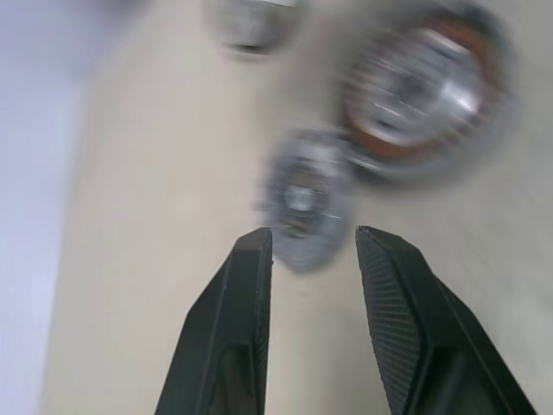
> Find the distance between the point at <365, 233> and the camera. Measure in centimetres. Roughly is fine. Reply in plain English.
From the lens, the point at <365, 233> is about 10 centimetres away.
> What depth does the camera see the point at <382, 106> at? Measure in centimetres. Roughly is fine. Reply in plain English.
The distance between the lens and the point at <382, 106> is 18 centimetres.
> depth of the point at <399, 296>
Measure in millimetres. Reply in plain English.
The z-distance from the camera to the point at <399, 296> is 70 millimetres.
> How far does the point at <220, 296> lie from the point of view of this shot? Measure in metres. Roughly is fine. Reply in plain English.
Looking through the camera, the point at <220, 296> is about 0.07 metres away.
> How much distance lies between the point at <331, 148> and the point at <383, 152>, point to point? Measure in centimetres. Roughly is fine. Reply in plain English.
The actual distance between the point at <331, 148> and the point at <383, 152> is close to 3 centimetres.
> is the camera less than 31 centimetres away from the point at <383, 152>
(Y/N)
Y
